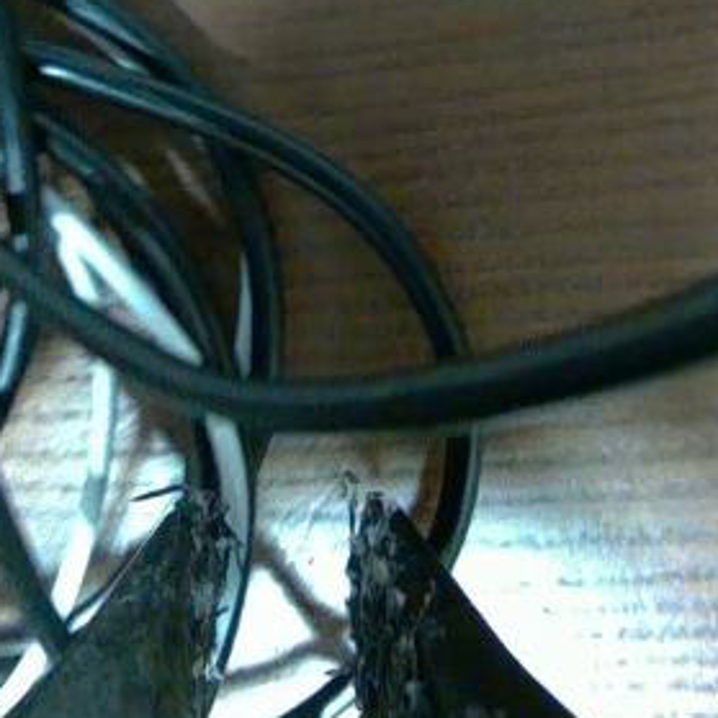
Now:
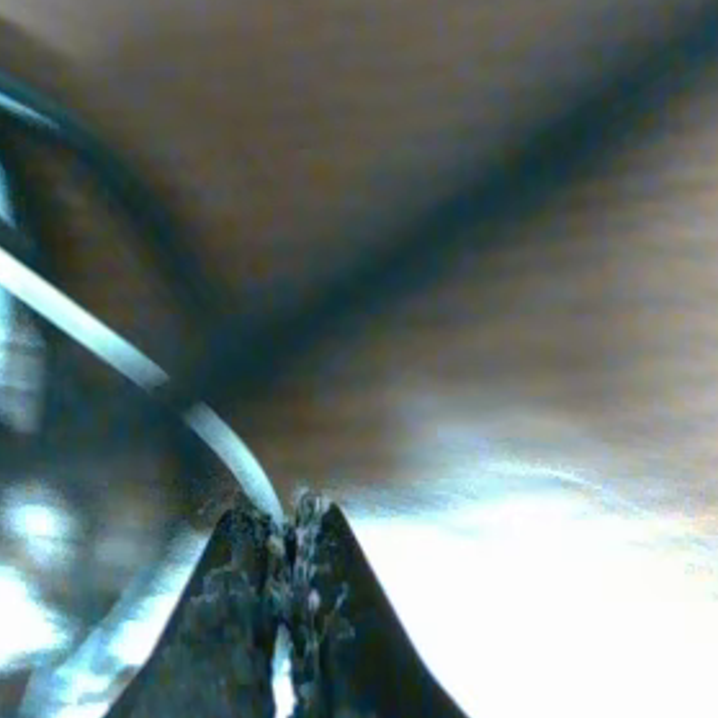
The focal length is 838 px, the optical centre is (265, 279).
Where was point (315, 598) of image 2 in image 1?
on the gripper
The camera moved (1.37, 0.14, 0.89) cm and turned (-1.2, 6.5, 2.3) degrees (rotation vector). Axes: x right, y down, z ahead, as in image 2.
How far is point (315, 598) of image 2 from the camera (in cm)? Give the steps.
Match in image 1: it moves with the camera, so can't triangulate
Depth ~ 7.6 cm
